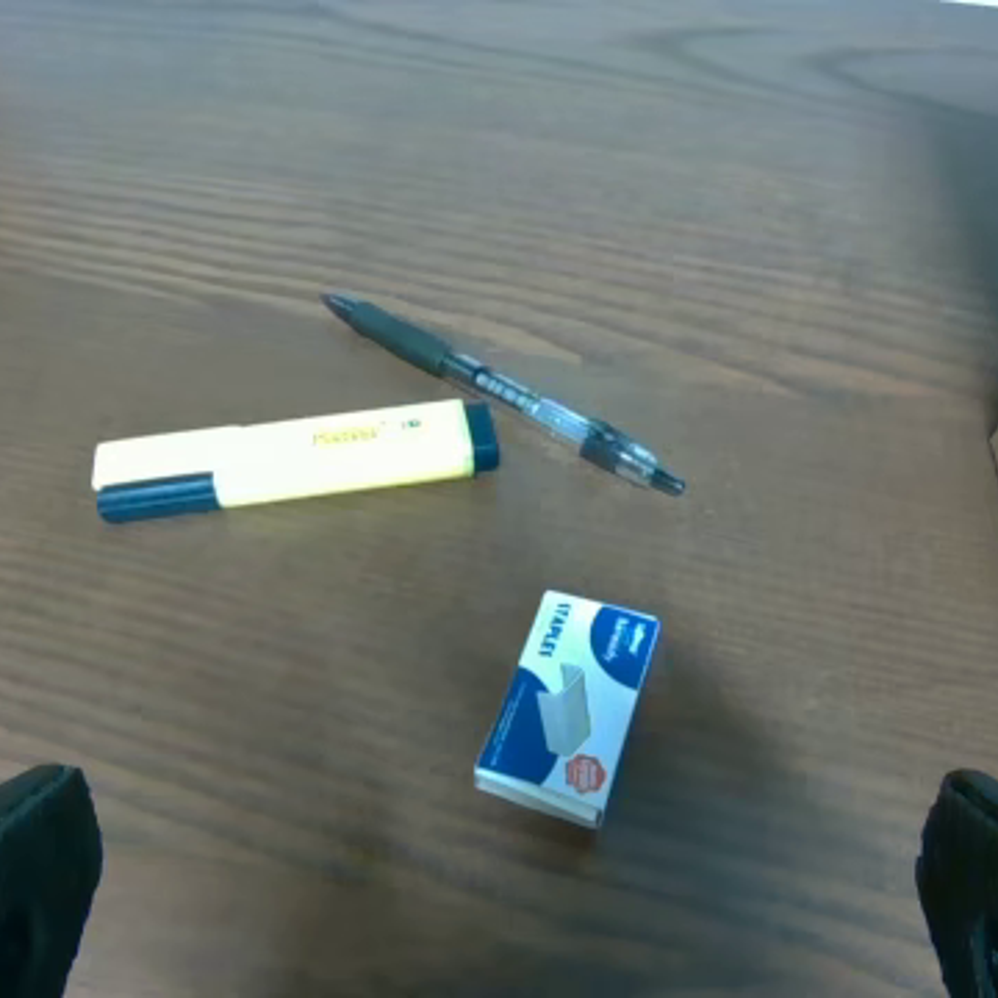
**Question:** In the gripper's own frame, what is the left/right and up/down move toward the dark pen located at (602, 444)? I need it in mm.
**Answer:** right: 31; down: 35

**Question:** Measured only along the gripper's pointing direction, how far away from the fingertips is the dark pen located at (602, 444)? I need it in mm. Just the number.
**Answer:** 187

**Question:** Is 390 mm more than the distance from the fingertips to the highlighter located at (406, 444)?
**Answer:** yep

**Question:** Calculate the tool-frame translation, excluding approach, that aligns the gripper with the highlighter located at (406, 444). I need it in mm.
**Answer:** left: 28; down: 31

